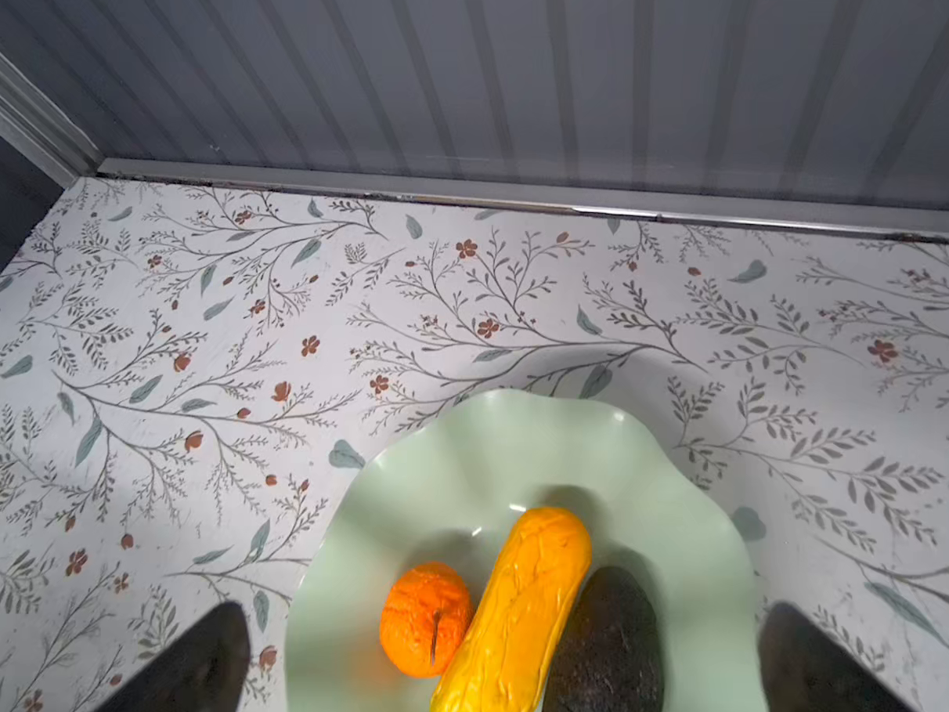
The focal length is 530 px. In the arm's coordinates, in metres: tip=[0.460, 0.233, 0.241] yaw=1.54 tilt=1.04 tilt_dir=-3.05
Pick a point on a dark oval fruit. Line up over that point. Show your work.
Dark oval fruit: pixel (603, 698)
Where the gripper would land: (578, 667)
Offset right in the image ≈ 0.010 m
Offset up in the image ≈ -0.011 m
Image right, in the arm's axes = (cos(yaw), sin(yaw)) = (cos(1.54), sin(1.54)) = (0.031, 1.000)
Image up, in the arm's axes = (-sin(yaw), cos(yaw)) = (-1.000, 0.031)
Move = offset right × image right + offset up × image up = 0.010 × (0.031, 1.000) + (-0.011) × (-1.000, 0.031) = (0.011, 0.010) m
New position = tip + move = (0.460, 0.233) + (0.011, 0.010) = (0.471, 0.243) m
Distance to move = √(0.011² + 0.010²) = 0.015 m
Already lined up (within 0.02 m)? 0.015 < 0.02, so yes
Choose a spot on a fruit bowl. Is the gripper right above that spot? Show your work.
Fruit bowl: pixel (519, 449)
Where the gripper would land: (578, 667)
Offset right in the image ≈ -0.027 m
Offset up in the image ≈ 0.102 m
Image right, in the arm's axes = (cos(yaw), sin(yaw)) = (cos(1.54), sin(1.54)) = (0.031, 1.000)
Image up, in the arm's axes = (-sin(yaw), cos(yaw)) = (-1.000, 0.031)
Move = offset right × image right + offset up × image up = -0.027 × (0.031, 1.000) + 0.102 × (-1.000, 0.031) = (-0.103, -0.024) m
New position = tip + move = (0.460, 0.233) + (-0.103, -0.024) = (0.357, 0.209) m
Distance to move = √((-0.103)² + (-0.024)²) = 0.106 m
Lined up (within 0.02 m)? 0.106 ≥ 0.02, so no
